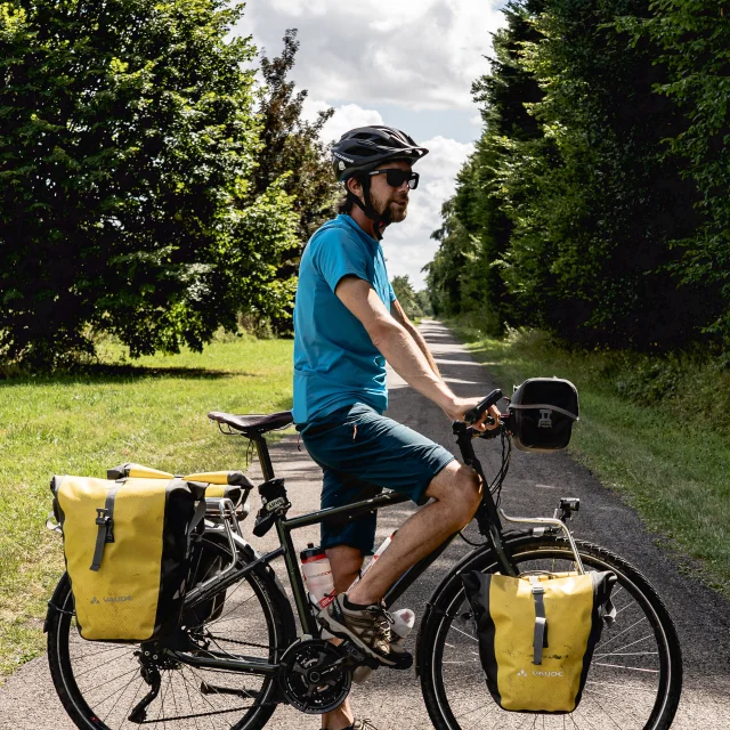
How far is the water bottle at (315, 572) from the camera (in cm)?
335.4
